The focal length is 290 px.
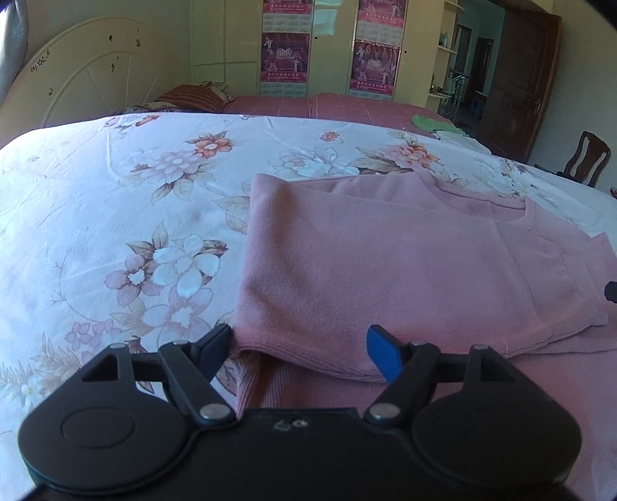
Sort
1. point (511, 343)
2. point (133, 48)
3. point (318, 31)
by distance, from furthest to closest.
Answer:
point (318, 31) > point (133, 48) > point (511, 343)

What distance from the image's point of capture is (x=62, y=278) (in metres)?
0.18

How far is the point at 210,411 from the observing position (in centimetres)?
5.8

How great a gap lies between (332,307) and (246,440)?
13.5 cm

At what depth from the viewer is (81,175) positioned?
0.29 m

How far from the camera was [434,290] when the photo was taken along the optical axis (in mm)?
188

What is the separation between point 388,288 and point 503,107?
138.42 inches

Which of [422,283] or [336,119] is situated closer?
[422,283]

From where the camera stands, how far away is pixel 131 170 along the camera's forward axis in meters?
0.30

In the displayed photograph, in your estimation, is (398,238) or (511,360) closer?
(511,360)

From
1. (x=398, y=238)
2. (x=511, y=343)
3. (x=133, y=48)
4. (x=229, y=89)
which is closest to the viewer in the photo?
(x=511, y=343)

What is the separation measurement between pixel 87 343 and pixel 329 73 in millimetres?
2480

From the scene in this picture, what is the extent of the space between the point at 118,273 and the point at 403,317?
0.21 meters

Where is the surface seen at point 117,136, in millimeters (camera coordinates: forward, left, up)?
(367, 300, 205)

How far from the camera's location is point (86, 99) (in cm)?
81.1

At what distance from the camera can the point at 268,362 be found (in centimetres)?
15.0

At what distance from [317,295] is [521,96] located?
337.3 centimetres

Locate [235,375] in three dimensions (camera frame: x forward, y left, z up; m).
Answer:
(0.149, 0.037, -0.064)

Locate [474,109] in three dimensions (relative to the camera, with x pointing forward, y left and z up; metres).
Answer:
(3.546, -2.824, 2.472)

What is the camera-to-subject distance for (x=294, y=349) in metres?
0.15

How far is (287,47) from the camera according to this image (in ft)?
6.02

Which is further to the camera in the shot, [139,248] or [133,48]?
[133,48]

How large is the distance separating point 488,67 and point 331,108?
14.469 ft
